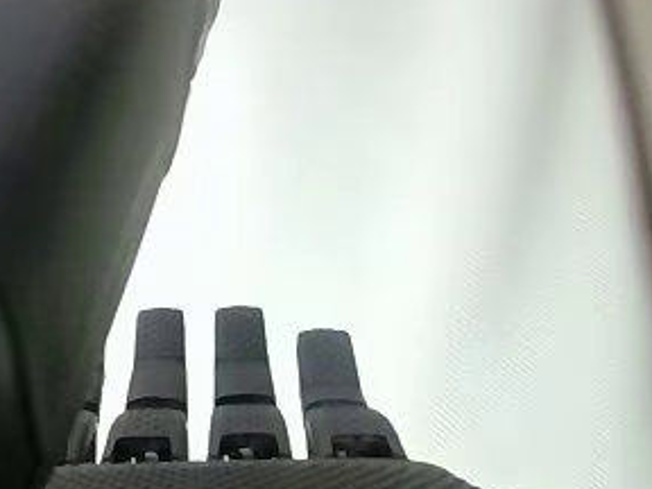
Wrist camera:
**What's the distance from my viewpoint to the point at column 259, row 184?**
That's 42.0 centimeters.

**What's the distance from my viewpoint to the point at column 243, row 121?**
That's 42.1 centimeters.

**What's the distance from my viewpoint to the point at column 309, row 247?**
That's 41.5 centimeters.

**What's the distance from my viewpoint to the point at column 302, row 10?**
That's 41.7 centimeters.

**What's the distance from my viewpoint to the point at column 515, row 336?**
That's 41.4 centimeters.

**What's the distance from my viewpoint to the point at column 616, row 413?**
That's 43.0 centimeters.

